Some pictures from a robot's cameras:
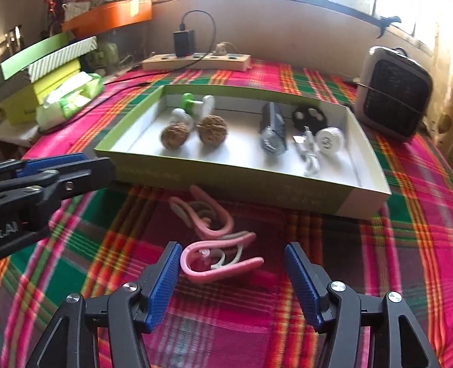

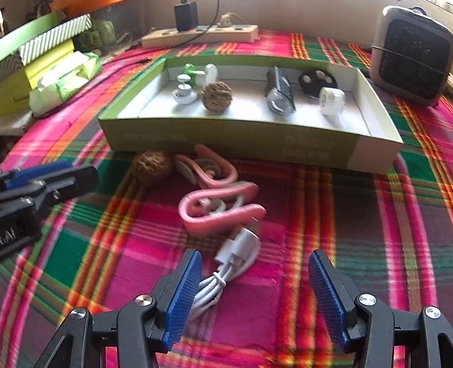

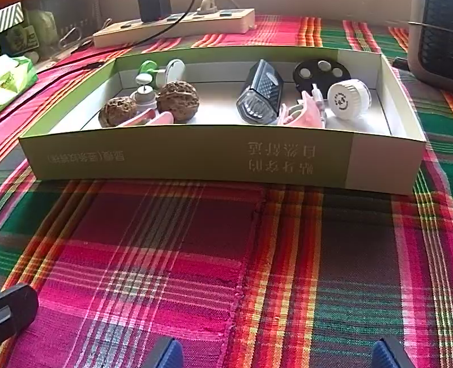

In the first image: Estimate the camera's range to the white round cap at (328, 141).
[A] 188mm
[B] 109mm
[A]
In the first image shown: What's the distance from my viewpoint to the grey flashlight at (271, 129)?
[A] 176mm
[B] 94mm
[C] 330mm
[A]
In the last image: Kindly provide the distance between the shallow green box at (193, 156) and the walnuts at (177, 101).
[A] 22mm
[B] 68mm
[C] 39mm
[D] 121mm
[B]
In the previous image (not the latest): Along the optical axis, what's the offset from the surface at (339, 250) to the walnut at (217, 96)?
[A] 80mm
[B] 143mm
[A]
